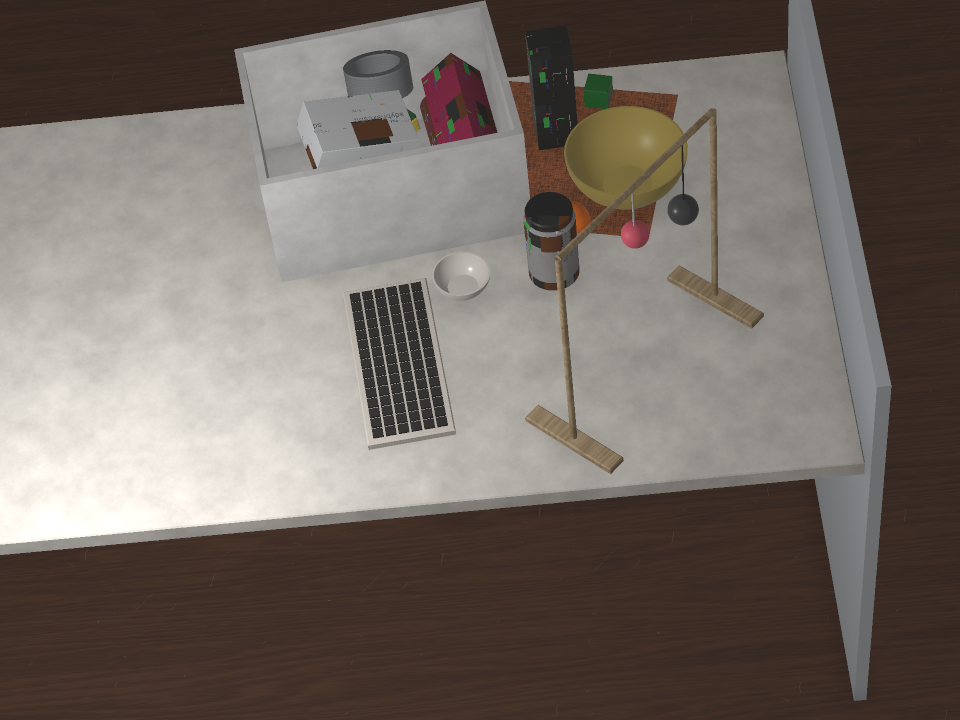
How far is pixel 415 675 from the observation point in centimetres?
405.2

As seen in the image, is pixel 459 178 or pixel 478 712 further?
pixel 478 712

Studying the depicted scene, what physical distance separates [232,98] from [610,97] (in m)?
1.236

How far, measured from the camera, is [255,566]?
13.837 ft

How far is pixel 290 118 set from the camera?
3906 mm

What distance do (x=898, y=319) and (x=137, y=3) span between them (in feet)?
5.865

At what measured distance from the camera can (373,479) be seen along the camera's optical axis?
3.516m

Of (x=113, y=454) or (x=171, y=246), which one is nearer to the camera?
(x=113, y=454)

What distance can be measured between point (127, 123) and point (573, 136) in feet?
2.489

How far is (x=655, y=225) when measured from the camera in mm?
3779

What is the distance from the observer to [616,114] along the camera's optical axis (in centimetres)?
384.1

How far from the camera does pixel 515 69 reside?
194.29 inches

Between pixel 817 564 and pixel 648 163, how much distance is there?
77.6 centimetres

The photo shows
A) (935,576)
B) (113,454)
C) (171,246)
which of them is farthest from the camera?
(935,576)

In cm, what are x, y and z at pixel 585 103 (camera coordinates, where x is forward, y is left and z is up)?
(394.5, -17.1, 41.7)

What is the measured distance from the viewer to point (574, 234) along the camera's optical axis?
364.1 cm

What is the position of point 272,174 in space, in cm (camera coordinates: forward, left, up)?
(391.1, 33.4, 29.9)
